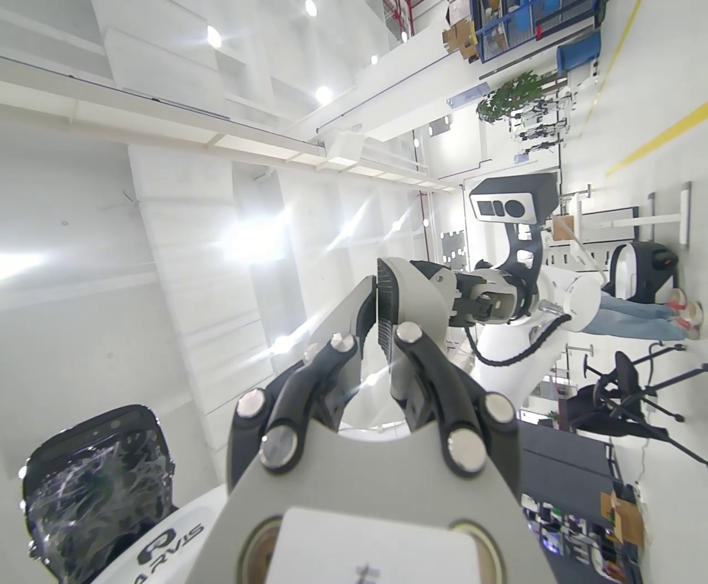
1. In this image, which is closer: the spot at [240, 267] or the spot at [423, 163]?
the spot at [240, 267]
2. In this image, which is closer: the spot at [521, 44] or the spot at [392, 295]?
the spot at [392, 295]
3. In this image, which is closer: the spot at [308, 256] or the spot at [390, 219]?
the spot at [308, 256]
